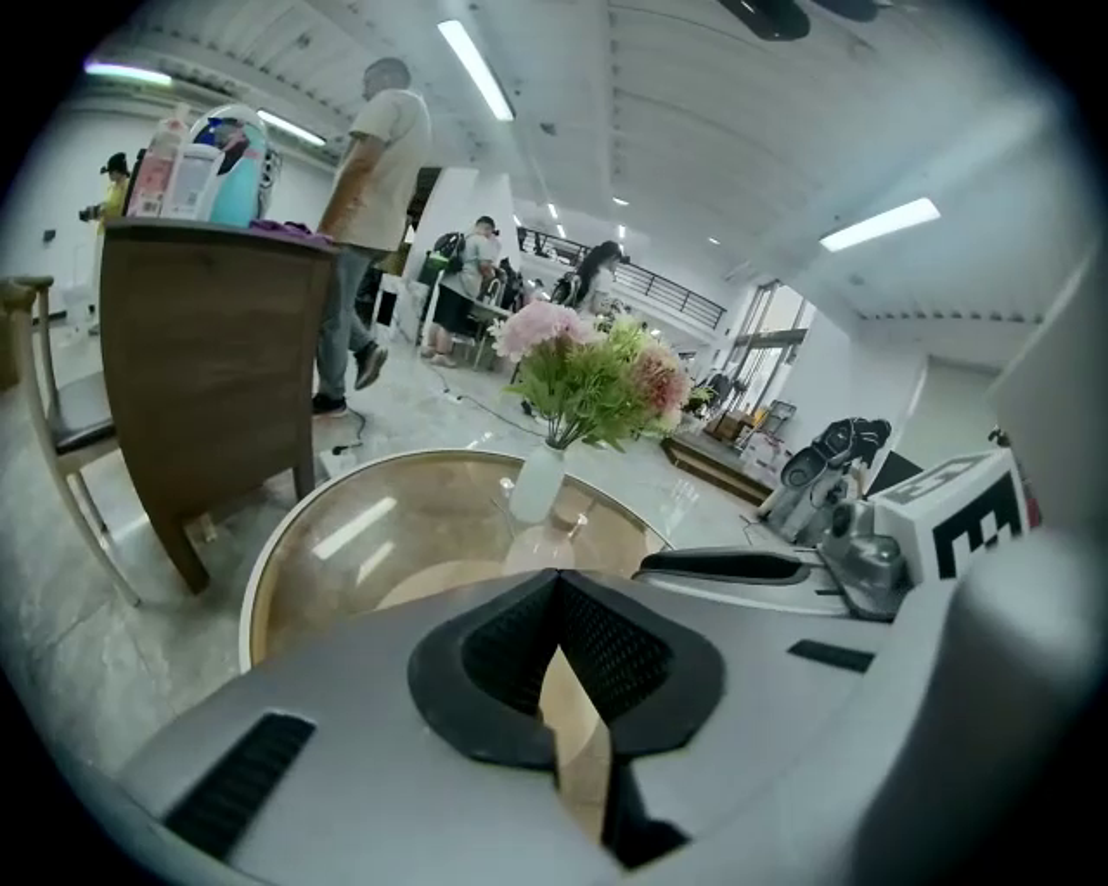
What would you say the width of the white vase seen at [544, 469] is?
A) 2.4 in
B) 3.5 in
A
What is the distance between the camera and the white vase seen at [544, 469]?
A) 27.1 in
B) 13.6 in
B
